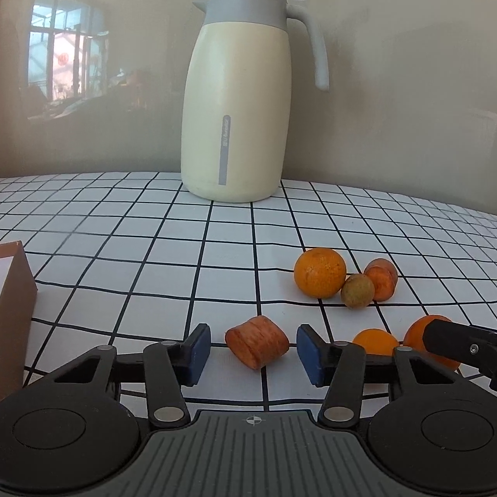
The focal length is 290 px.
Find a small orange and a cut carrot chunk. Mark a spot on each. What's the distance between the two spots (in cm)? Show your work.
Small orange: at (375, 338), depth ≈ 14.9 cm
Cut carrot chunk: at (257, 342), depth ≈ 14.6 cm
Difference in the image plane ≈ 6.6 cm
Depth difference = 14.9 - 14.6 = 0.3 cm
Distance = √(difference in the image plane² + depth difference²) = √(6.6² + 0.3²) = 6.6 cm
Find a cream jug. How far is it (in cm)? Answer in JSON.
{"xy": [239, 109], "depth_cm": 27.4}
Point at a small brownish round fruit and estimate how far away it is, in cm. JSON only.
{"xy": [357, 290], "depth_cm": 19.4}
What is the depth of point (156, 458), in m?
0.045
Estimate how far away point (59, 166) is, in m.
0.422
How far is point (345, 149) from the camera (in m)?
0.432
